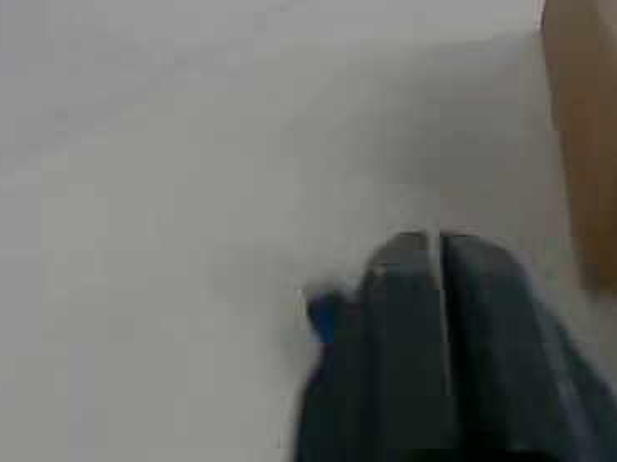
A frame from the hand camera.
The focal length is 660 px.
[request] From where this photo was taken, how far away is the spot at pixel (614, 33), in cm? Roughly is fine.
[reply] 16
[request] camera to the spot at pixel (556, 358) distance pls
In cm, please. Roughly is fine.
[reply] 6
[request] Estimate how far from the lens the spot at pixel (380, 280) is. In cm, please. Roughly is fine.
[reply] 7
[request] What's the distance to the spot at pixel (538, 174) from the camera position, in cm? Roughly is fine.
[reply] 20
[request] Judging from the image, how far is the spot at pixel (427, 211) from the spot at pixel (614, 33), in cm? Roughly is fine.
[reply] 7
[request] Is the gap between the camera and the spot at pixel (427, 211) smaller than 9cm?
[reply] No.
